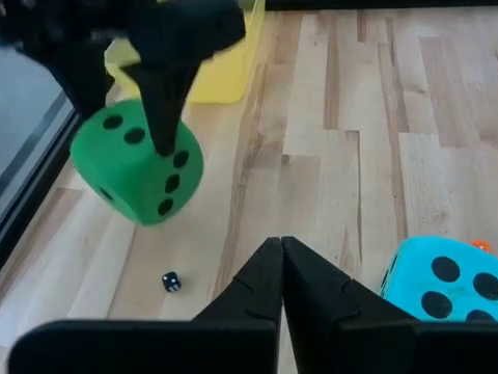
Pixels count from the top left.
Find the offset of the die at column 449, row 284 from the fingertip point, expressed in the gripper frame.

Right by 115 millimeters, down by 72 millimeters, forward by 82 millimeters.

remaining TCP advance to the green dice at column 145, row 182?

141 millimeters.

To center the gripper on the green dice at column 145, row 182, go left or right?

Left.

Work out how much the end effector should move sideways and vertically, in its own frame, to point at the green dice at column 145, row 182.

Left by 89 millimeters, down by 25 millimeters.

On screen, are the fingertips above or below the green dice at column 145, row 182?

Below.

